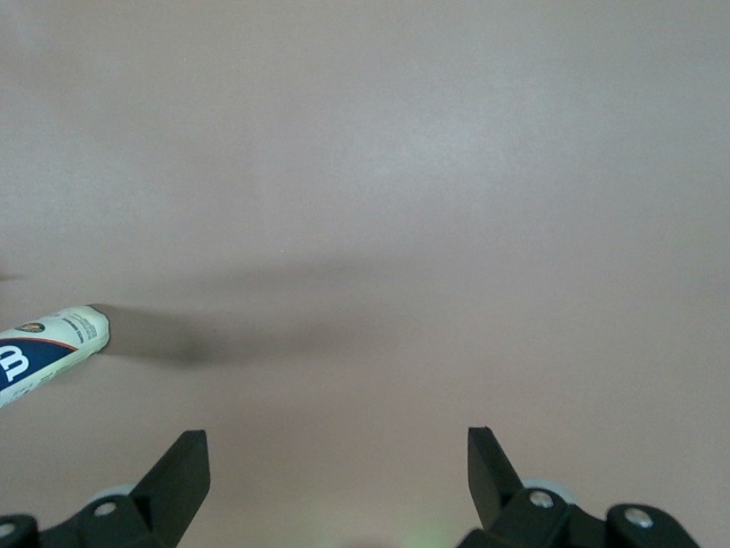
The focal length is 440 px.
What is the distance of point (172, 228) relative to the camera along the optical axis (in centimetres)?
60.5

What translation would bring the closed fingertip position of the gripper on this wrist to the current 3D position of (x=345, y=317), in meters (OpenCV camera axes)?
(-0.021, 0.000, 0.464)

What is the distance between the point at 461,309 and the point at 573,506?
1.718 ft

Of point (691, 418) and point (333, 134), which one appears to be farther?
point (691, 418)

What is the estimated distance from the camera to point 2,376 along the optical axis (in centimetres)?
43.7

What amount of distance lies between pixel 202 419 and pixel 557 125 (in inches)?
25.58

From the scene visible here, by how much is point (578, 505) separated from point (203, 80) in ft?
2.702

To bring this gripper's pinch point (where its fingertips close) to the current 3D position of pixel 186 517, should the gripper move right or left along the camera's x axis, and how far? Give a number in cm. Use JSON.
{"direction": "left", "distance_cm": 4.3}

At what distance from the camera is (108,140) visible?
58.4 centimetres

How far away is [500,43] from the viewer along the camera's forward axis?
55.8cm

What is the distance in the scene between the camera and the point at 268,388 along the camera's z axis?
25.47 inches

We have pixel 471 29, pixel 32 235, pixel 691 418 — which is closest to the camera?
pixel 471 29

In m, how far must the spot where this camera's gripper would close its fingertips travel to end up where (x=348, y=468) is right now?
0.558

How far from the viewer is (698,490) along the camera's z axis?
2.209 ft

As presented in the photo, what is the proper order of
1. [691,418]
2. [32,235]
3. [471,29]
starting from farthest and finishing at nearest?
[691,418]
[32,235]
[471,29]

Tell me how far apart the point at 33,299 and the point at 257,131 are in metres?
0.402

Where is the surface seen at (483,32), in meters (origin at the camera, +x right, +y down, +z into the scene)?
(0.146, -0.308, 0.555)

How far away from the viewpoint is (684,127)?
1.881ft

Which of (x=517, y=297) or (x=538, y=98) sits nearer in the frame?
(x=538, y=98)

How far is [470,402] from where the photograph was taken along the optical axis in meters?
0.650

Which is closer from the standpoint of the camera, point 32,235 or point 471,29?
point 471,29

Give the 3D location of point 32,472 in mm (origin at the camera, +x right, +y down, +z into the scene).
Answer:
(-516, 302, 674)

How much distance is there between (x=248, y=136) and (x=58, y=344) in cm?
34.4

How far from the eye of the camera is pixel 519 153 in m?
0.583

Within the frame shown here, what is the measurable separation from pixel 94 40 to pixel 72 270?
1.003 feet

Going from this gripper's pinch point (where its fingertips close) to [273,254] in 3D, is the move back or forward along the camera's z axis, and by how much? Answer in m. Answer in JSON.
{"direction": "forward", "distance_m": 0.448}

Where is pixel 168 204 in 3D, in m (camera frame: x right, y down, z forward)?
(-0.272, -0.097, 0.600)
